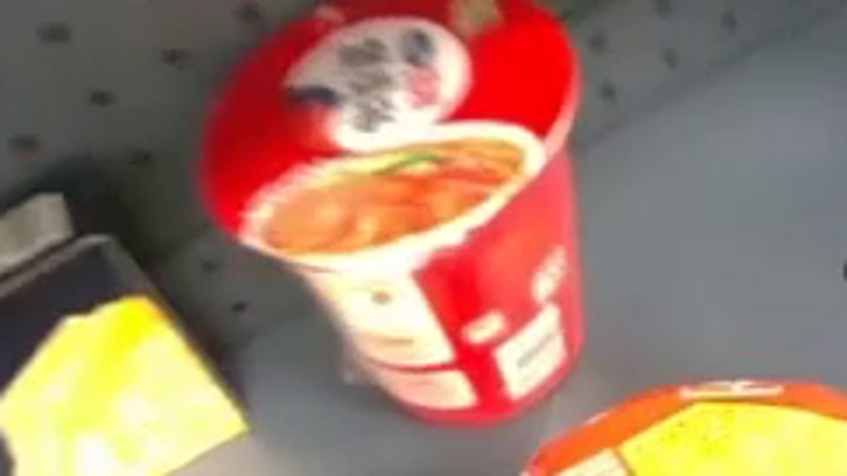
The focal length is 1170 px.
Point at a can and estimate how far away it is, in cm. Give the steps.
Position in the image: (390, 127)
Edges: (208, 203), (572, 197)
Size in the image = √((572 − 208)² + (203 − 197)²) = 364 px
Actual size ≈ 9.3 cm
Distance = focal length × actual size ÷ size in the image = 1170 × 9.3 ÷ 364 = 29.9 cm
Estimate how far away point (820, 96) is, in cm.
40.1
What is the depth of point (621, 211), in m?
0.40
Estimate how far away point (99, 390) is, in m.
0.35
